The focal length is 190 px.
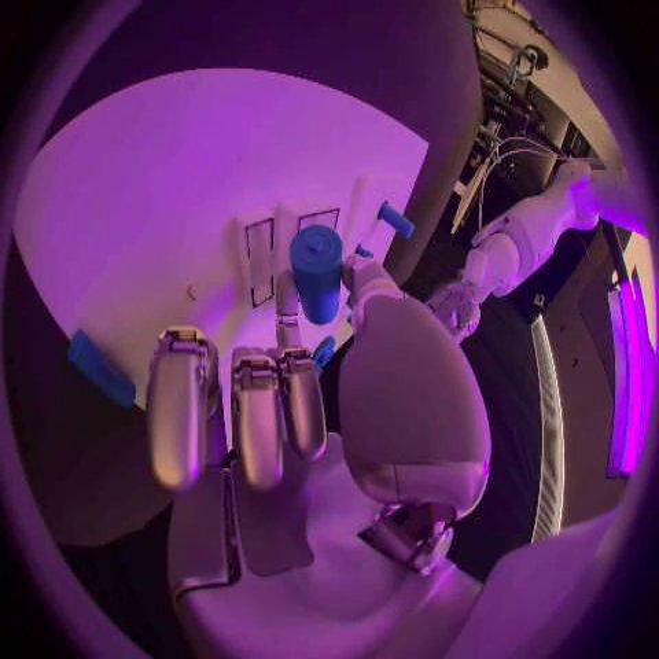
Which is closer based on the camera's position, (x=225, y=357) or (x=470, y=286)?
(x=225, y=357)

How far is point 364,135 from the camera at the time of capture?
0.121 metres

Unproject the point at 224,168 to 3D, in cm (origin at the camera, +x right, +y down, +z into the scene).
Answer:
(-5.2, -6.6, 7.3)

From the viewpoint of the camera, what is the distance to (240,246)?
0.106m

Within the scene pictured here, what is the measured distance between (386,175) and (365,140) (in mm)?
59

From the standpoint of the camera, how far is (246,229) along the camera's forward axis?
9.4 centimetres

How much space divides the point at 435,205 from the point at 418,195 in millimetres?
208

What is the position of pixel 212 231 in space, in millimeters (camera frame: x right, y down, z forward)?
(-64, -45, 89)

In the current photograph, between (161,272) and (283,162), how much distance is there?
8.8 centimetres

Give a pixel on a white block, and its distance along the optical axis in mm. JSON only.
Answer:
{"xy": [282, 253], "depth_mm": 123}

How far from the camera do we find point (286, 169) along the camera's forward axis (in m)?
0.100

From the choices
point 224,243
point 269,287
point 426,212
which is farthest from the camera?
point 426,212

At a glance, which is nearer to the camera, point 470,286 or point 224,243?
point 224,243

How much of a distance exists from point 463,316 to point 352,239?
0.247m

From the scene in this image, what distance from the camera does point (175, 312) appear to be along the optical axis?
9.4 centimetres

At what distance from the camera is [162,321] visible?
0.294 feet

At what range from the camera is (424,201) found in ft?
1.075

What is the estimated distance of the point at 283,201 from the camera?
0.367 ft
